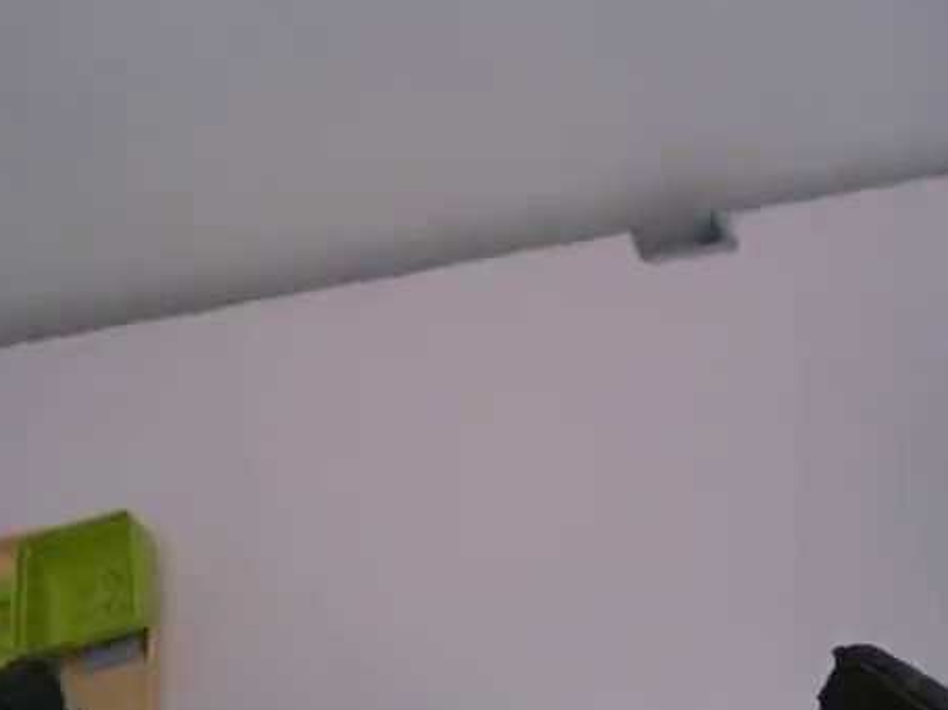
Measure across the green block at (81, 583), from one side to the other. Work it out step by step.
True size ≈ 6.4 cm
Opposite edges: (66, 524), (96, 642)
Size in the image = √((96 − 66)² + (642 − 524)²) = 122 px
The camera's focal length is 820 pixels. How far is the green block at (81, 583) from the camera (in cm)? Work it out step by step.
Depth = focal length × true size / size in the image = 820 × 6.4 / 122 = 43.0 cm
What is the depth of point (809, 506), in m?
0.440
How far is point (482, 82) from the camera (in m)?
0.478
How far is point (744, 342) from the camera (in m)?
0.502
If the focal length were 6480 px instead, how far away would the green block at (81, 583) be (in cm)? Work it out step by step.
Depth = focal length × true size / size in the image = 6480 × 6.4 / 122 = 339.9 cm
